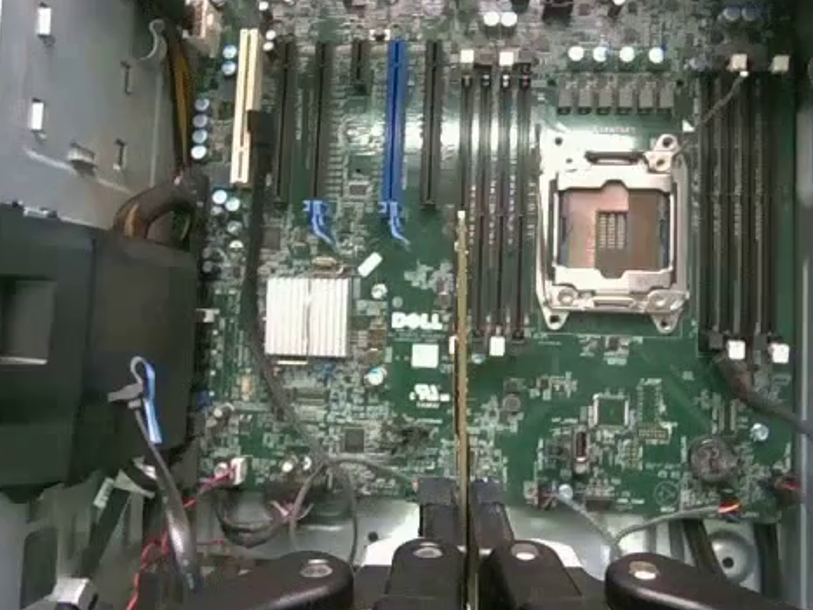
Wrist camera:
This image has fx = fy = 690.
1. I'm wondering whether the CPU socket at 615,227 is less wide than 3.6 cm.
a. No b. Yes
a.
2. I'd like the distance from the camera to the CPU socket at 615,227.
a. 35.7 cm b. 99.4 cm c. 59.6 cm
a.
